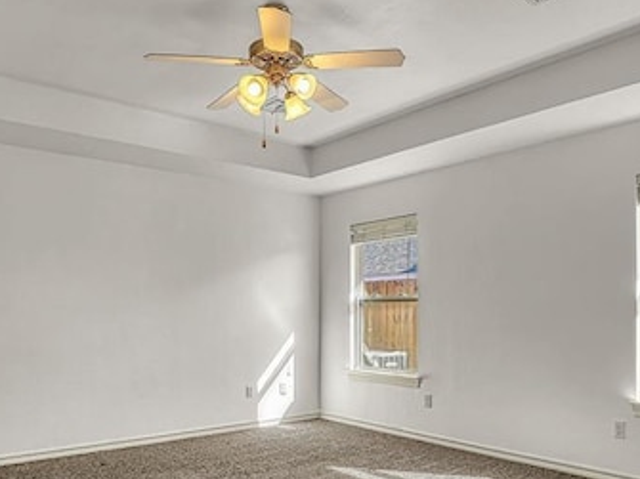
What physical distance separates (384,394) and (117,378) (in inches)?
95.4

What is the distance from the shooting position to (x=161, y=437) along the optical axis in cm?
530

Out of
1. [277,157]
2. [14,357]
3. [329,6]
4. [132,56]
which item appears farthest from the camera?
[277,157]

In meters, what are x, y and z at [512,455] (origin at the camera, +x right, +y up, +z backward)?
(1.48, -1.66, -4.72)

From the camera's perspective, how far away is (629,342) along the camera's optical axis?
4.14 m

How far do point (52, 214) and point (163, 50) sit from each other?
6.09ft

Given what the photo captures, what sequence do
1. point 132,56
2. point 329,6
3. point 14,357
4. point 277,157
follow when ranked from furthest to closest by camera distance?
point 277,157 > point 14,357 > point 132,56 > point 329,6

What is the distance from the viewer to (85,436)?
4.90 m

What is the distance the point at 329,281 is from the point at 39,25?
3815 mm

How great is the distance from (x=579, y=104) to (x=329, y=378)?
370cm

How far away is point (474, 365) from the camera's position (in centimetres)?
509

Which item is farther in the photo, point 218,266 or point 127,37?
point 218,266

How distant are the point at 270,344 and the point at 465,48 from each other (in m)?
3.45

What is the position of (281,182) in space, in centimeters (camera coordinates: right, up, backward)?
(-37, 53, -607)

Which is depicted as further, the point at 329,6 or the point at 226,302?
the point at 226,302

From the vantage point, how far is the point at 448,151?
16.5 ft

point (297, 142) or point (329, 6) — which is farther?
point (297, 142)

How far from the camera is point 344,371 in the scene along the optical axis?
247 inches

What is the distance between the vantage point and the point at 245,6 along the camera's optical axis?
3.29 m

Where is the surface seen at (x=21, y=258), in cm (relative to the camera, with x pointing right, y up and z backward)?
(-226, -15, -475)

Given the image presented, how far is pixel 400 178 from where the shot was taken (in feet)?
19.3

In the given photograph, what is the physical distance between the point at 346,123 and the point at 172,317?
2.25m

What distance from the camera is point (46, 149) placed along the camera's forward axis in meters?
4.90
